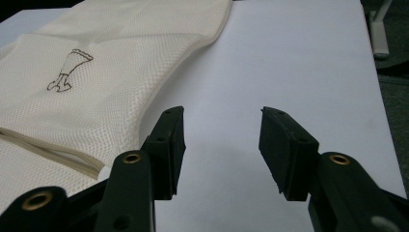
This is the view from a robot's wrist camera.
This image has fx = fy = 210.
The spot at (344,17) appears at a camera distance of 29cm.
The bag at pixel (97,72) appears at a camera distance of 30cm.
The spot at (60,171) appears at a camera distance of 20cm.
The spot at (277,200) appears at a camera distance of 16cm.
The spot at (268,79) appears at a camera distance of 24cm.
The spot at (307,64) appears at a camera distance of 25cm.
